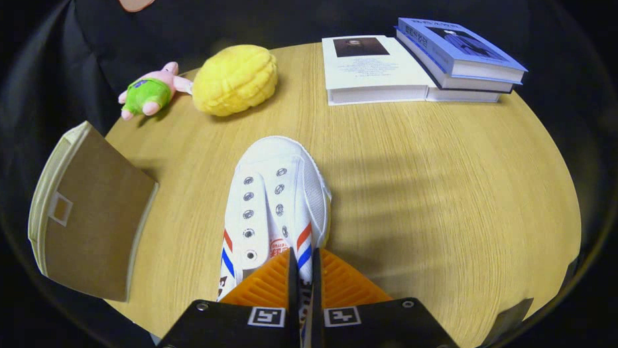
Operator: Estimate how far from the lens the shoe seen at (276, 207) is. Tell me briefly.
Robot: Approximately 15.2cm.
Operator: Say how much deeper the spot at (483, 158) sits than the spot at (312, 247). Tell me briefly.
Robot: The spot at (483, 158) is farther by 8.5cm.
Operator: is the spot at (450, 140) further away than 10cm from cam
Robot: Yes.
Operator: What is the distance between the camera and the desk seen at (439, 180)? Tell me briefly.
Robot: 22.4cm.
Operator: Which is closest to the camera between the spot at (200, 36) and the spot at (174, 287)? Tell me briefly.
Robot: I'd say the spot at (174, 287).
Operator: What's the straight distance from the spot at (174, 287) over to the shoe seen at (276, 207)? Tell me briefly.
Robot: Roughly 21.5cm in a straight line.
